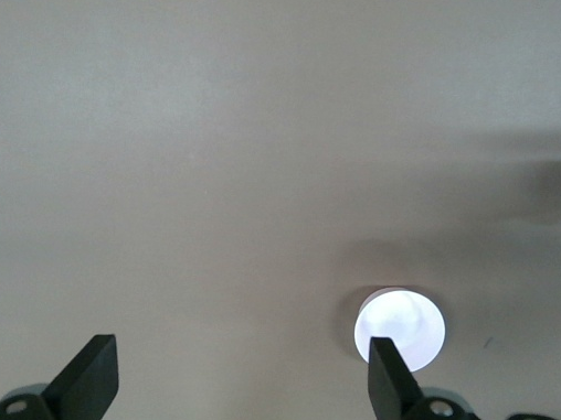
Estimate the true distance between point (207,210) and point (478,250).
~37.9 centimetres

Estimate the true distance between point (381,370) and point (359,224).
~46.5 centimetres

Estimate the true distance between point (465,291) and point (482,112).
~24.6 centimetres

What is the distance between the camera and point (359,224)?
~59.2 centimetres

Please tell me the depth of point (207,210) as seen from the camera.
~59.4 centimetres

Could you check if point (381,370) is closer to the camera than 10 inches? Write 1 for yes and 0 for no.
1

